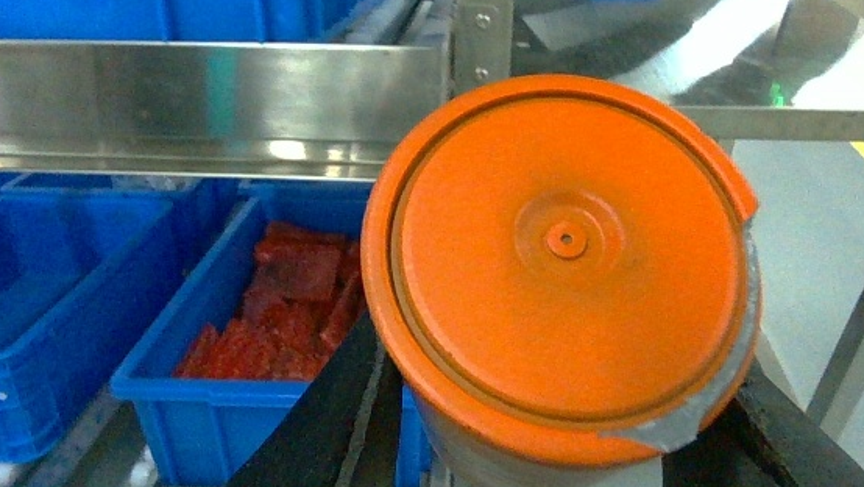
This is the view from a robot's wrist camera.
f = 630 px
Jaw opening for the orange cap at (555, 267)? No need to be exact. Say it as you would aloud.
four centimetres
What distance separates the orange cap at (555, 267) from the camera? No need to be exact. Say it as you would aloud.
seven centimetres
